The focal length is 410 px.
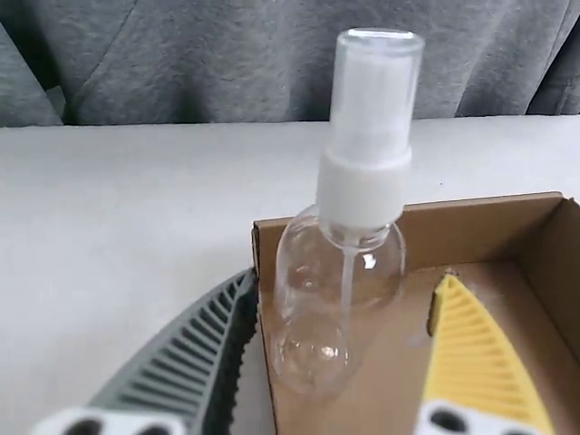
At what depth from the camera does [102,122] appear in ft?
1.172

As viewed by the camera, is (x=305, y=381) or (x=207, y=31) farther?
(x=207, y=31)

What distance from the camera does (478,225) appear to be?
23.8cm

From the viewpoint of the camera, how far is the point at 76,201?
0.945ft

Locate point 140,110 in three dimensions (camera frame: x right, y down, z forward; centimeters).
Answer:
(-13.1, -9.7, 35.9)

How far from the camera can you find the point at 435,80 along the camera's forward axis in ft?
1.169

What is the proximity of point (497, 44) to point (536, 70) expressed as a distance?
0.172ft

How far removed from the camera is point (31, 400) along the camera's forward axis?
20.0 centimetres

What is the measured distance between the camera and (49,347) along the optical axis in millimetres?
218

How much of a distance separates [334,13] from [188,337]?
289mm

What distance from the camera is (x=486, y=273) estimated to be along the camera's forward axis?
266 mm

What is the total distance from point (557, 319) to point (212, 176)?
243 millimetres

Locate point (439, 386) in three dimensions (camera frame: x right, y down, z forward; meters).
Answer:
(0.033, 0.037, 0.092)

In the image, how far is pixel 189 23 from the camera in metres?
0.307

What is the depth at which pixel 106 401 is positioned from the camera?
0.261ft

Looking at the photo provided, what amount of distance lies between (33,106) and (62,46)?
0.062m

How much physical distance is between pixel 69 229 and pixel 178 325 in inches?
8.18

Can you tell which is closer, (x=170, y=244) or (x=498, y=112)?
(x=170, y=244)

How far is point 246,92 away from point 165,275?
18.2 centimetres

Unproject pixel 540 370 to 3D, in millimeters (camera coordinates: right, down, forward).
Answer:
(136, 81, 223)
